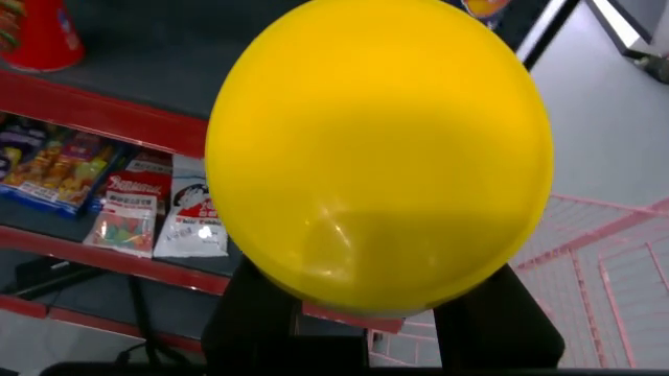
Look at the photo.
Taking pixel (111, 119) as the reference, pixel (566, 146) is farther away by 69.2 in.
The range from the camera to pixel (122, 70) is 13.7 in.
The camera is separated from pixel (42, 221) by 26.0 in.
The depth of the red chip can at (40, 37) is 11.8 in.
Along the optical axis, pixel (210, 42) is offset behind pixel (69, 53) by 3.2 in.
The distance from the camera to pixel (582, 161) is 80.2 in.
